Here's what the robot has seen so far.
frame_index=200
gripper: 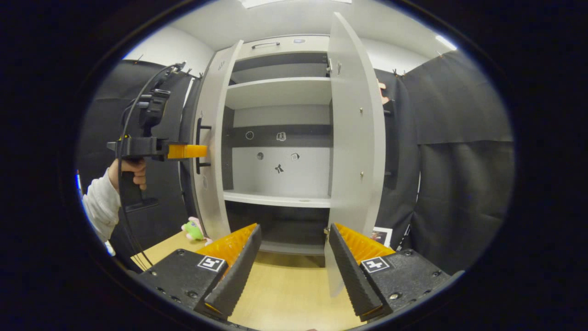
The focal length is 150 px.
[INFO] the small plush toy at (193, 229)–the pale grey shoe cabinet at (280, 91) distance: 88.4 cm
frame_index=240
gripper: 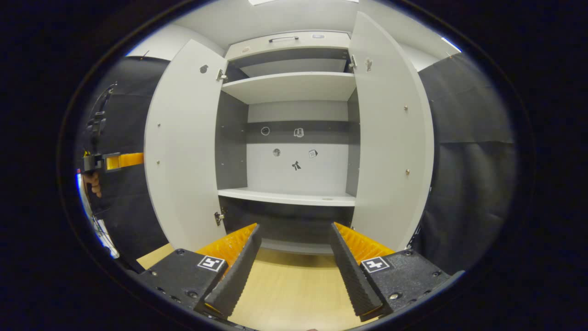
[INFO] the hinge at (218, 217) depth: 47.8 cm
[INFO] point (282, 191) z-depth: 71.7 cm
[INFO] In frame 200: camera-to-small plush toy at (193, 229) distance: 60.8 cm
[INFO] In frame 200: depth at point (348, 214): 21.6 cm
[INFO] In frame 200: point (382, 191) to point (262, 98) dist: 100.0 cm
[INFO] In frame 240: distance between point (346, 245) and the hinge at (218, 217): 52.3 cm
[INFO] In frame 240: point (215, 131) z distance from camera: 45.4 cm
